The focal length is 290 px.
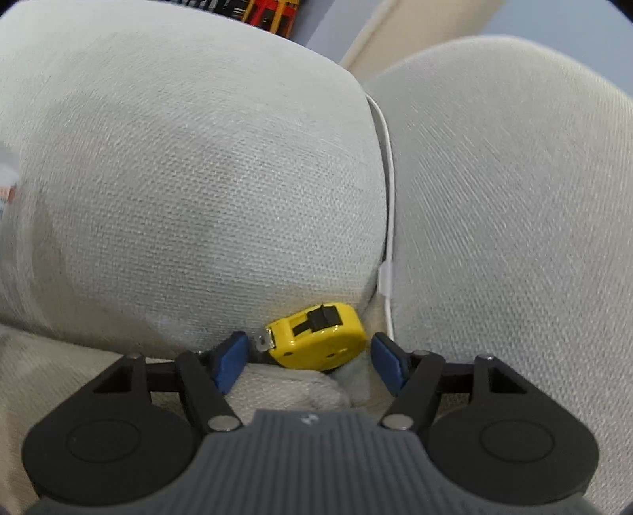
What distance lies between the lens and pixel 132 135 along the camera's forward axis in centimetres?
9.2

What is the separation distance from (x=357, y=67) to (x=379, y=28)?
0.233 meters

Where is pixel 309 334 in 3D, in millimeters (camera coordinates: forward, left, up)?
(126, 3, -29)

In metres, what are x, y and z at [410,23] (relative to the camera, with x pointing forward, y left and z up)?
(0.959, -0.430, 1.112)

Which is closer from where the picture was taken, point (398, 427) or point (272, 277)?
point (398, 427)

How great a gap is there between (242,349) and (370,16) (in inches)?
56.42

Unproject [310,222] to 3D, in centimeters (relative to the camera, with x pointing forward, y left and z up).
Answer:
(13.2, 0.3, 2.0)

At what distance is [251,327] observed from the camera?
0.423 ft

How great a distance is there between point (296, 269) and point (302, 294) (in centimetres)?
1.2

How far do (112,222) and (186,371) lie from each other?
6.3 centimetres

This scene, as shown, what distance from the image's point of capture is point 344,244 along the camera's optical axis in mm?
141

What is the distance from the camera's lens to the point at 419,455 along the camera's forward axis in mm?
44

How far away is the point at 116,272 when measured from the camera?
95 mm

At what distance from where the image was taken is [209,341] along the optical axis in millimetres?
123

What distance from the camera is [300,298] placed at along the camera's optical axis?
0.439 ft

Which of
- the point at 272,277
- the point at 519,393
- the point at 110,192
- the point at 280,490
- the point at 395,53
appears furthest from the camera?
the point at 395,53

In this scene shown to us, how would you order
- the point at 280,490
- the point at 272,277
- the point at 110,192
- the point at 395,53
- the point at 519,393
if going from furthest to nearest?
1. the point at 395,53
2. the point at 272,277
3. the point at 110,192
4. the point at 519,393
5. the point at 280,490

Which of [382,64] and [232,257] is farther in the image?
[382,64]

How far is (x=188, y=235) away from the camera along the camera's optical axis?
0.107 m

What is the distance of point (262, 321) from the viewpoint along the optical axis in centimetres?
13.0

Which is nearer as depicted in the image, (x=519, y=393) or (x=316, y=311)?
(x=519, y=393)

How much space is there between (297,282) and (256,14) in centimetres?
195.7

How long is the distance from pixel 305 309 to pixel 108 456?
106 mm
